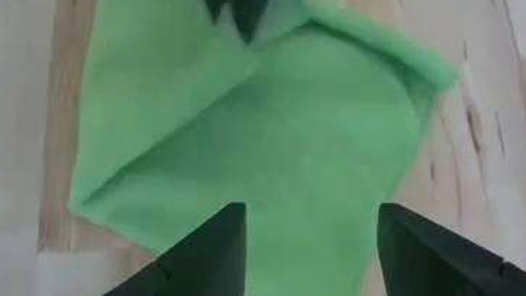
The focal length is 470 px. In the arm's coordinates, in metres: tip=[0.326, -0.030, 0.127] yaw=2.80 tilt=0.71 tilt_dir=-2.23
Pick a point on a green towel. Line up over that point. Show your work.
Green towel: pixel (277, 122)
Where the gripper would land: (217, 255)
Error right in the picture ~ 0.030 m
Error up in the picture ~ 0.072 m
Picture right, in the arm's axes = (cos(yaw), sin(yaw)) = (cos(2.80), sin(2.80)) = (-0.942, 0.335)
Picture up, in the arm's axes = (-sin(yaw), cos(yaw)) = (-0.335, -0.942)
Move = error right * picture right + error up * picture up = 0.030 * (-0.942, 0.335) + 0.072 * (-0.335, -0.942) = (-0.052, -0.058) m
New position = tip + move = (0.326, -0.030) + (-0.052, -0.058) = (0.274, -0.088) m
Length of the move = sqrt((-0.052)**2 + (-0.058)**2) = 0.078 m
Already lined up (within 0.02 m)? 0.078 >= 0.02, so no
